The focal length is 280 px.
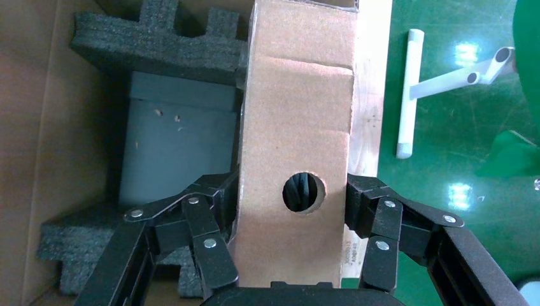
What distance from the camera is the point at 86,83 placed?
1.256ft

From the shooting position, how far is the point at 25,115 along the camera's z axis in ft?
0.924

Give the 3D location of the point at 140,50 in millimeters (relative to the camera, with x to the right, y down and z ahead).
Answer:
(-164, -133, 345)

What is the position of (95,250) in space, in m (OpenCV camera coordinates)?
(-0.210, 0.112, 0.329)

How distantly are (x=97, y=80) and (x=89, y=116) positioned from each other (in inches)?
2.23

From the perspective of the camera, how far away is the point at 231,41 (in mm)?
358

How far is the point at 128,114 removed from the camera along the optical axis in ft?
1.419

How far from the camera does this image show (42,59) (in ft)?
0.981

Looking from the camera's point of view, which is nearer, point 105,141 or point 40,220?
point 40,220

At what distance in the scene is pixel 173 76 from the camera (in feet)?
1.366

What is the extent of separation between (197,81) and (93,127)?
16.6cm

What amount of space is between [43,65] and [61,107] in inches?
2.08

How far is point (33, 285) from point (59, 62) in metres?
0.261

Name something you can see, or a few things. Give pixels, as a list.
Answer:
- cardboard box [299, 114]

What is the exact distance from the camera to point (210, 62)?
14.08 inches

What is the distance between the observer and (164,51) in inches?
13.79
